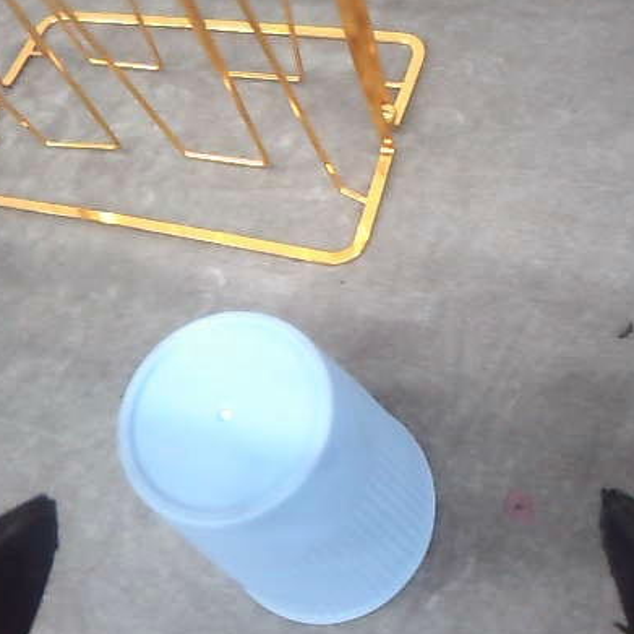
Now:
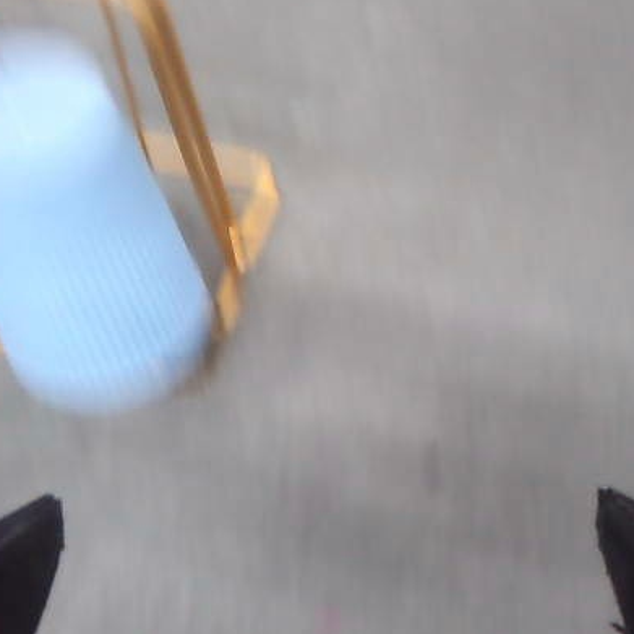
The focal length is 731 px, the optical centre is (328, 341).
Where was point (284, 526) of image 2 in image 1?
[456, 387]
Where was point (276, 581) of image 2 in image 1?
[451, 441]
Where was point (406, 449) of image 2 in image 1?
[586, 305]
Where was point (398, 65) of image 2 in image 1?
out of view
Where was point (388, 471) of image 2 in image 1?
[567, 327]
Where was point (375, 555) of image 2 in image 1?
[558, 413]
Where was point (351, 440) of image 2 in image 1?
[523, 298]
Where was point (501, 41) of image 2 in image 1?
out of view
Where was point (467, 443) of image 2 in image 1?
out of view
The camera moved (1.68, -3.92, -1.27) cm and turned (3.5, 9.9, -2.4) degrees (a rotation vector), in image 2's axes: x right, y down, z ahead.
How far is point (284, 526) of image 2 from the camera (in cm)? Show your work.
In image 1: (456, 387)
Lens distortion: small
With the camera's turn undone = (456, 387) rotated by (-3.5, -9.9, 2.4) degrees = (326, 434)
Shift in y = 434 − 526 = -92 px
Pixels from centre = 434 − 341 = 93 px
Depth = (focal length × move down − pixels from centre × move ahead) / shift = (731 × (-3.92) − 93 × (-1.27)) / (-92) = (-2865.52 − (-118.11)) / (-92) = -2747.41 / (-92) = 29.9 cm
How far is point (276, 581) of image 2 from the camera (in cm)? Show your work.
In image 1: (451, 441)
Lens distortion: small
With the camera's turn undone = (451, 441) rotated by (-3.5, -9.9, 2.4) degrees = (319, 488)
Shift in y = 488 − 581 = -93 px
Pixels from centre = 488 − 341 = 147 px
Depth = (focal length × move down − pixels from centre × move ahead) / shift = (731 × (-3.92) − 147 × (-1.27)) / (-93) = (-2865.52 − (-186.69)) / (-93) = -2678.83 / (-93) = 28.8 cm
